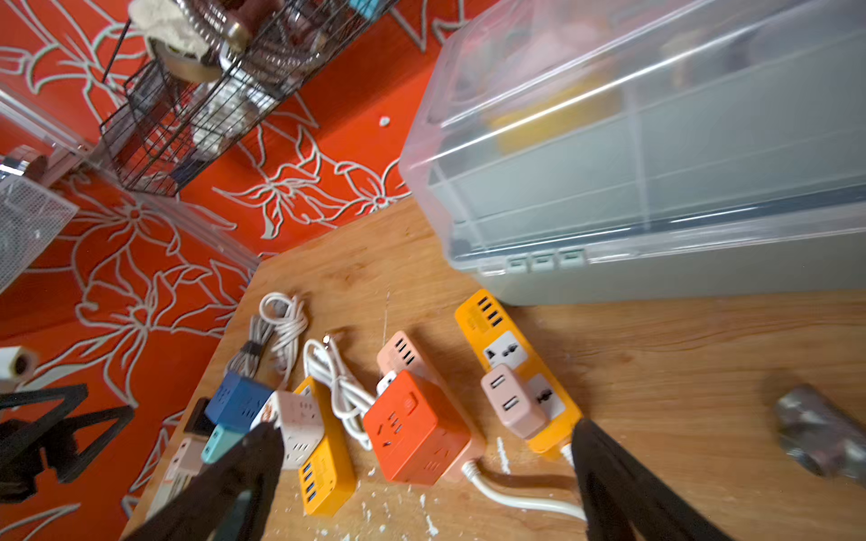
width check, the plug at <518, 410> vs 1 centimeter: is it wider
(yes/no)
yes

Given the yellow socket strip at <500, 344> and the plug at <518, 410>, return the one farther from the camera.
I'd go with the yellow socket strip.

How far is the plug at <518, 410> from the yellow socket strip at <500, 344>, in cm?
The distance is about 9 centimeters.

